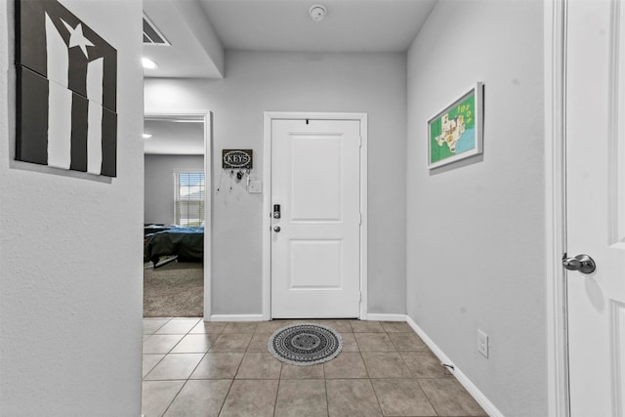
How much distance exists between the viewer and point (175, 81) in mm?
2617

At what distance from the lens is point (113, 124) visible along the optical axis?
41.7 inches

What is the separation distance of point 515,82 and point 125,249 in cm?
186

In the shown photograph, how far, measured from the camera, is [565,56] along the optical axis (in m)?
1.03

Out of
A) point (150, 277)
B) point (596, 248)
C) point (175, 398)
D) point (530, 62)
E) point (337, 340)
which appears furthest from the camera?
point (150, 277)

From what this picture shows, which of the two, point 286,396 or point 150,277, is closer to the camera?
point 286,396

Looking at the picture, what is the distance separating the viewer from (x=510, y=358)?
131cm

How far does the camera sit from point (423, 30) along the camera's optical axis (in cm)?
227

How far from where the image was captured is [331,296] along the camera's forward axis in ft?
8.74

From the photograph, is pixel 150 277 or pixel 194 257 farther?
pixel 194 257

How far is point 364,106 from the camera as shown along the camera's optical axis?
2646 mm

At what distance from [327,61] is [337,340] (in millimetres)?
2482

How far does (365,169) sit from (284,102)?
992 millimetres

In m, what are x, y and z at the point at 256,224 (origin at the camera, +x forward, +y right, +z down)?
(2.62, -0.53, 0.15)

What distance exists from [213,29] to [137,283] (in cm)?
213

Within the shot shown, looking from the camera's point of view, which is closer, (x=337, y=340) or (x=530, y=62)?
(x=530, y=62)

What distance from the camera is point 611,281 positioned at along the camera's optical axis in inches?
35.2

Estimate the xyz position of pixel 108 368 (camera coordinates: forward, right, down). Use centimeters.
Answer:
(105, -77, 61)

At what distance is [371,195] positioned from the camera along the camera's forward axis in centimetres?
265

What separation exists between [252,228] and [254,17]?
174 centimetres

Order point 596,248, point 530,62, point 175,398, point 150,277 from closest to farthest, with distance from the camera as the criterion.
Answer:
point 596,248 < point 530,62 < point 175,398 < point 150,277

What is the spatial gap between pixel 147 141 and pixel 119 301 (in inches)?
228

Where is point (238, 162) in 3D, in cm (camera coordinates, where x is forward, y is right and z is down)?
(258, -68, -42)
